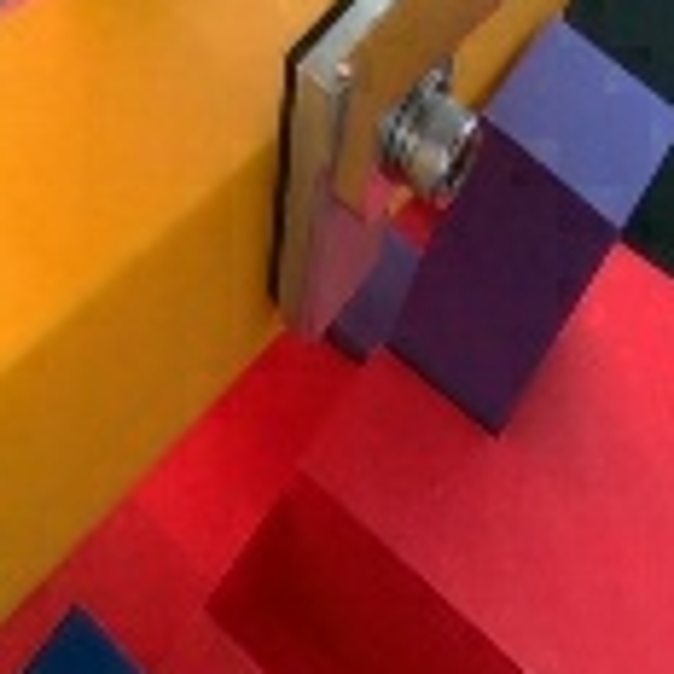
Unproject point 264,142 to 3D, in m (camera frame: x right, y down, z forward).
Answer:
(-0.009, -0.018, 0.114)

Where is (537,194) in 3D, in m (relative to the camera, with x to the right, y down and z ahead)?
(0.037, -0.020, 0.181)

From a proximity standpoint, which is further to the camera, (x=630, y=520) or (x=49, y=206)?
(x=630, y=520)

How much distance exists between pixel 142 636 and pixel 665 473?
0.12m

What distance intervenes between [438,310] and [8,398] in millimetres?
130

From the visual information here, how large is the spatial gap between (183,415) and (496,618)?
9.0 centimetres

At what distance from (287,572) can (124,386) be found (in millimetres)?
121

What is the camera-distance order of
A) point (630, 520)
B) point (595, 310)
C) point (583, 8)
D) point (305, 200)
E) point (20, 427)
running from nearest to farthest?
point (20, 427), point (305, 200), point (630, 520), point (595, 310), point (583, 8)

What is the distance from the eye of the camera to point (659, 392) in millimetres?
230

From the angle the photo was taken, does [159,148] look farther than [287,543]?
No

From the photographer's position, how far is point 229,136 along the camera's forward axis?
0.11m

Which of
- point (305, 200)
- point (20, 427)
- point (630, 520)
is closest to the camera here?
point (20, 427)

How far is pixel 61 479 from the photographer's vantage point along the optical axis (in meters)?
0.11

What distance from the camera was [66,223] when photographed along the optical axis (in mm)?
100

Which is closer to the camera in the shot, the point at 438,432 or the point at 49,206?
the point at 49,206

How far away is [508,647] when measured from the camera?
0.621 feet

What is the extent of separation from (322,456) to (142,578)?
4.4 cm

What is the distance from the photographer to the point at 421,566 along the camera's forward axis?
0.19m

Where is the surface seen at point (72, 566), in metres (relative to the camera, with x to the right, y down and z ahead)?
(-0.057, 0.037, 0.188)

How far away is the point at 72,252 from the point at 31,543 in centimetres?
2.9

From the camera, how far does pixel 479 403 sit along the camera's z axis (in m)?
0.21

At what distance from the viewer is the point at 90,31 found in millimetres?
120

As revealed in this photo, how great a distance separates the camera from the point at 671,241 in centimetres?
32.0
